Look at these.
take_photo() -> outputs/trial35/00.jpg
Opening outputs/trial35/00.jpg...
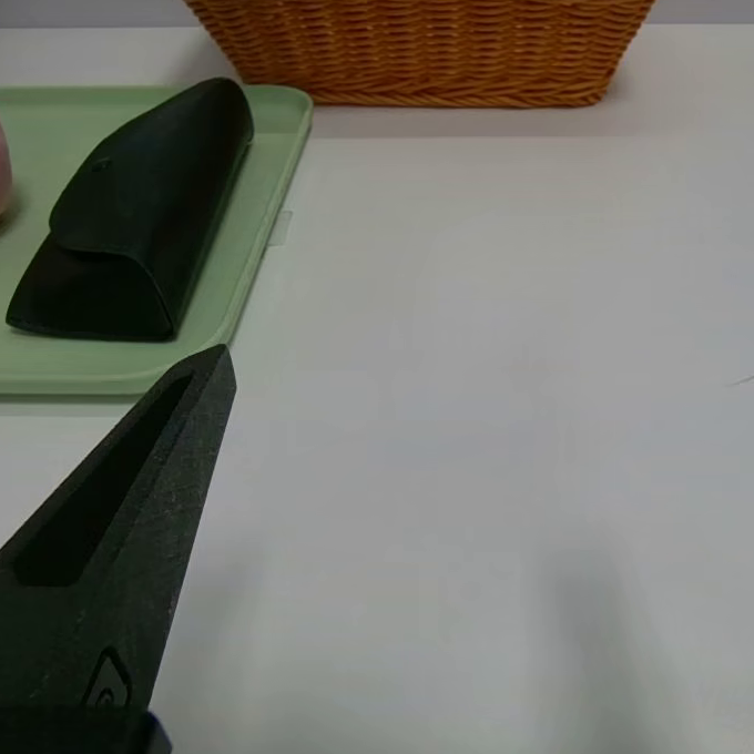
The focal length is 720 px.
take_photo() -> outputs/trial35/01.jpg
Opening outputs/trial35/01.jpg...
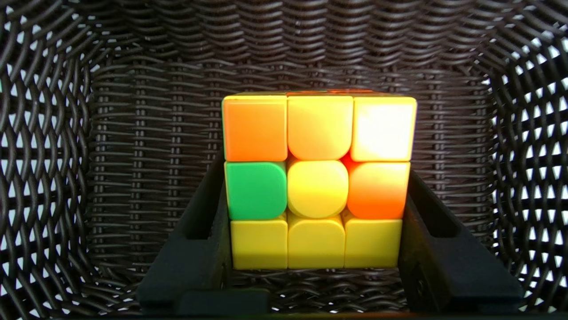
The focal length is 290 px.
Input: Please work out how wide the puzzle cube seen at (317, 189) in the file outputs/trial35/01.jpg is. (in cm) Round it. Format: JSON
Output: {"result_cm": 2}
